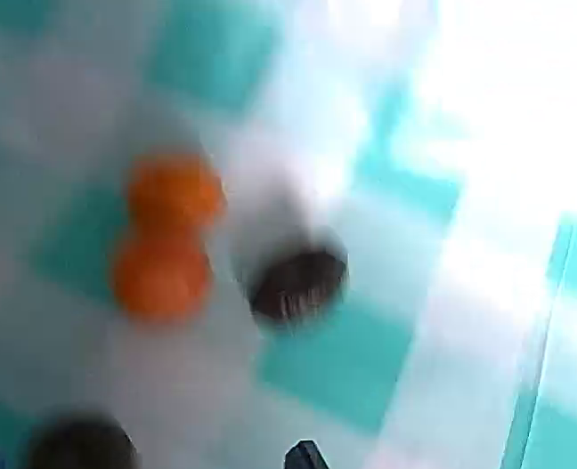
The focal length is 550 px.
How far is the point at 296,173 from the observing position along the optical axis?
266 millimetres

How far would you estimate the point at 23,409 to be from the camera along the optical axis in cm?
18.3

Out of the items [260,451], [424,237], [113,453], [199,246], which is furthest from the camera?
[424,237]

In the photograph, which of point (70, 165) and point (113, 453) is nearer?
point (113, 453)

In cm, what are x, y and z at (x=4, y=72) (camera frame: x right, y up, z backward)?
(-14.3, 9.1, -25.4)

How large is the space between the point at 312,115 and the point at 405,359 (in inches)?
4.81

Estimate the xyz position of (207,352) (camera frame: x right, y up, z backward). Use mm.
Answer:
(-31, -47, -211)

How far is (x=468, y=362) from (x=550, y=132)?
0.409 feet

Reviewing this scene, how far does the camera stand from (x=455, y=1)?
23.5cm

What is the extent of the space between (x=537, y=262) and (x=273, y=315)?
0.475 ft

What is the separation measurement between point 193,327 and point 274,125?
10.9cm

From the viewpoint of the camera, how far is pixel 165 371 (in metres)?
0.20

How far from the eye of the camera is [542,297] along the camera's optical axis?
254 mm

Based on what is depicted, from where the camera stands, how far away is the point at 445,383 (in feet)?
0.72

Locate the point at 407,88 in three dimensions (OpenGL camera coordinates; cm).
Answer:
(6.0, 7.1, -25.8)

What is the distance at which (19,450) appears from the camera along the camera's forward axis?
173mm

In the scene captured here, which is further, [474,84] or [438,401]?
[474,84]

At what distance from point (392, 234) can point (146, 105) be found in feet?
0.44

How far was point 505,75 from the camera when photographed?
24.8cm

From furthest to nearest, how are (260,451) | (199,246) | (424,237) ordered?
(424,237)
(199,246)
(260,451)

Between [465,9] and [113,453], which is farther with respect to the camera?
[465,9]

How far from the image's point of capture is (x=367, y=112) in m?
0.27

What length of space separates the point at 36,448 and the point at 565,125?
278 mm
